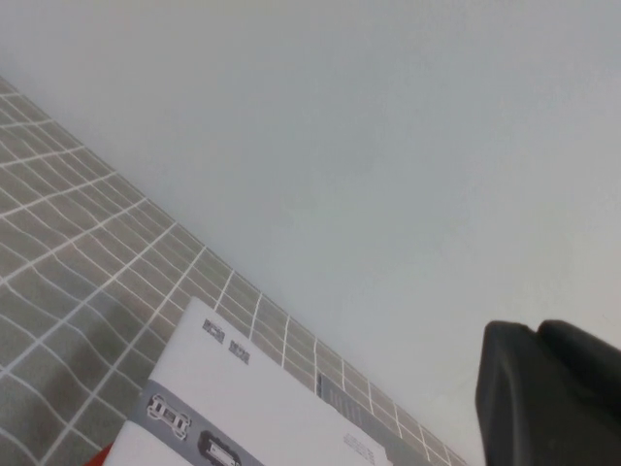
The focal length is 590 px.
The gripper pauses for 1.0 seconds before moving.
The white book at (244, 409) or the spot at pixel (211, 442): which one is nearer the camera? The spot at pixel (211, 442)
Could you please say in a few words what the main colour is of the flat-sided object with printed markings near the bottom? White
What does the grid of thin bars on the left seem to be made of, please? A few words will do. Metal wire
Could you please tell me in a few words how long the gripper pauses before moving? 1.0 seconds
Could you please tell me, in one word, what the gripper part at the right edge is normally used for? Grasping
